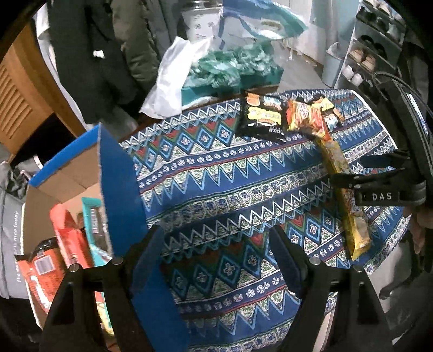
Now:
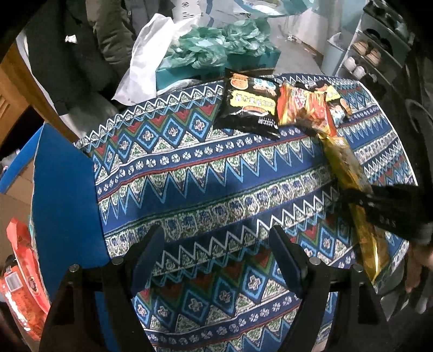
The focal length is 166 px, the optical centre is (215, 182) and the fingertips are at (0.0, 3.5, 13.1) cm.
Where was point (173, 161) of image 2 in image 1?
[207, 160]
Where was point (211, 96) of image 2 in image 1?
[231, 111]
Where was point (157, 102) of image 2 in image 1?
[190, 115]
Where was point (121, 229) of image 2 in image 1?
[165, 212]
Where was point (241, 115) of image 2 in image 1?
[256, 126]
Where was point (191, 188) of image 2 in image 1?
[223, 179]
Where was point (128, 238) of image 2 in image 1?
[173, 218]
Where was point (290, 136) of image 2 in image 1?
[294, 141]
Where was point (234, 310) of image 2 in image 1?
[236, 281]
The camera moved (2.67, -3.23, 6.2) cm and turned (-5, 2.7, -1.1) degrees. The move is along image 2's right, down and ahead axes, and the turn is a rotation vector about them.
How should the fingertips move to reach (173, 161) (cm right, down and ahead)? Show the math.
Same point in image 1: (207, 160)
Lens distortion: small
With the camera's turn undone = (207, 160) rotated by (5, -2.7, 1.1) degrees = (200, 145)
Disparity in x = 200 − 173 = 27 px
Pixels from centre = 200 − 215 = -15 px
Depth = (focal length × move right − pixels from centre × move ahead) / disparity = (166 × 2.67 − (-15) × 6.2) / 27 = (443.22 − (-93)) / 27 = 536.22 / 27 = 19.9 cm
Right of the camera ≈ -5.2 cm
Down from the camera ≈ -2.6 cm
Offset = (right, down, depth) − fingertips = (-5.2, -2.6, 19.9) − (0.0, 3.5, 13.1) = (-5.2, -6.1, 6.8) cm
Between the fingers? no
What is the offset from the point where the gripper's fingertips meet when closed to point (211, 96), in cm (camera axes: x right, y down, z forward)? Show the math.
Same point in image 1: (231, 111)
Lens distortion: too large to triangulate
Estimated depth ≈ 22.3 cm
Right of the camera ≈ -0.6 cm
Down from the camera ≈ -12.8 cm
Offset = (right, down, depth) − fingertips = (-0.6, -12.8, 22.3) − (0.0, 3.5, 13.1) = (-0.6, -16.3, 9.2) cm
Between the fingers? no
